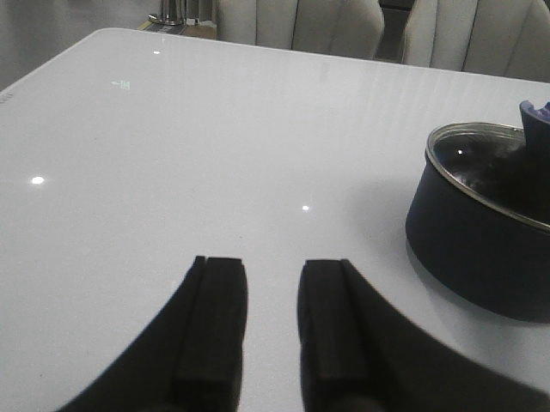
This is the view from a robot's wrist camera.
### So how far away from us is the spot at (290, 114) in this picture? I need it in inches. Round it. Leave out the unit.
24

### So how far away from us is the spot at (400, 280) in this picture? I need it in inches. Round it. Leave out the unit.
14

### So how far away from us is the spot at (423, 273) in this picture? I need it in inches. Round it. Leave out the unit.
14

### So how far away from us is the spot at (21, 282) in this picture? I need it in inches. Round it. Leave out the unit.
12

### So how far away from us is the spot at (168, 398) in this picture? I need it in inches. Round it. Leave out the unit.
3

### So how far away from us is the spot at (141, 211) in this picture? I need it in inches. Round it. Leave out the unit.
15

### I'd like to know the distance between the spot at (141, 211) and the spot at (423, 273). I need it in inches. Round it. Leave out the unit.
10

